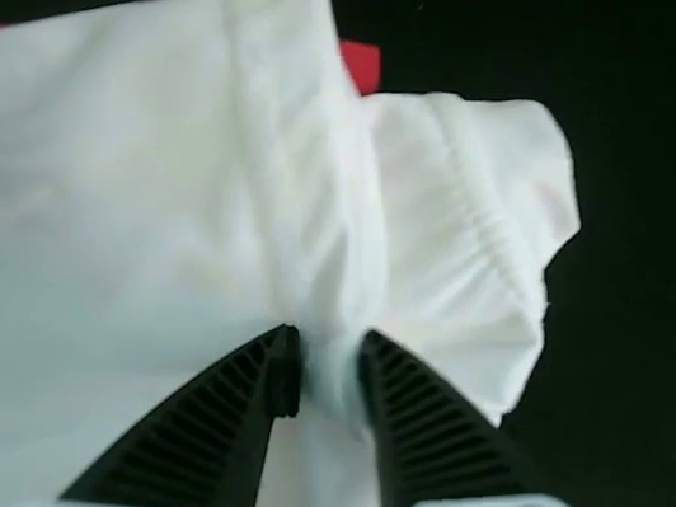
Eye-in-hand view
Is the point at (413, 455) more than 0.15 m from where the picture was taken? no
Taking 0.3 m as the threshold, is the point at (615, 170) beyond it from the camera? no
What's the camera depth reading for the point at (549, 109) (m)? Answer in a sentence. The depth is 0.197 m.
Depth reading at the point at (596, 290) (m)? Tell me briefly. About 0.192 m.
The point at (498, 12) is how far from the camera (m)? Answer in a sentence. It's roughly 0.199 m from the lens.
I want to know how far the point at (605, 428) is from the camera. Use m. Answer in a sentence. The point at (605, 428) sits about 0.185 m away.
Is the point at (649, 451) at less than 0.089 m from the camera? no
